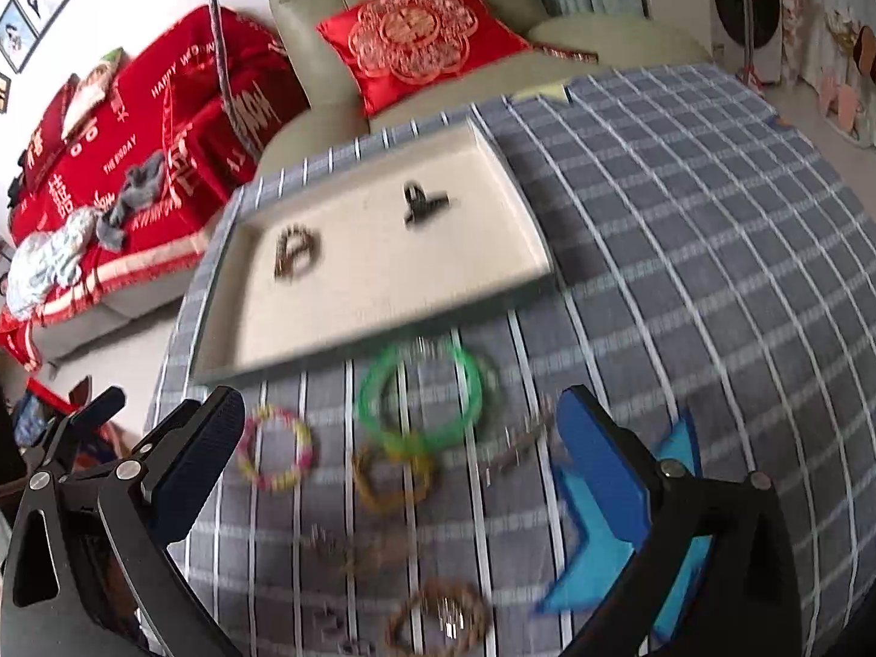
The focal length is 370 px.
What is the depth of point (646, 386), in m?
0.171
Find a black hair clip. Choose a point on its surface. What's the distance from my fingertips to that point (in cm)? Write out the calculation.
Where the fingertips would meet: at (402, 386), depth ≈ 12.9 cm
Black hair clip: at (421, 202), depth ≈ 31.5 cm
Forward = object depth - fingertip depth = 31.5 - 12.9 = 18.6 cm
Right of the fingertips ≈ 1.8 cm
Down from the fingertips ≈ -10.6 cm
Straight-line distance = sqrt(forward^2 + right^2 + down^2) = sqrt(18.6^2 + 1.8^2 + (-10.6)^2) = 21.5 cm
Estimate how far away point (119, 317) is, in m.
1.318
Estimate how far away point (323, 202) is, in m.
0.397
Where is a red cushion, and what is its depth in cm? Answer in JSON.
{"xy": [415, 29], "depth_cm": 72.1}
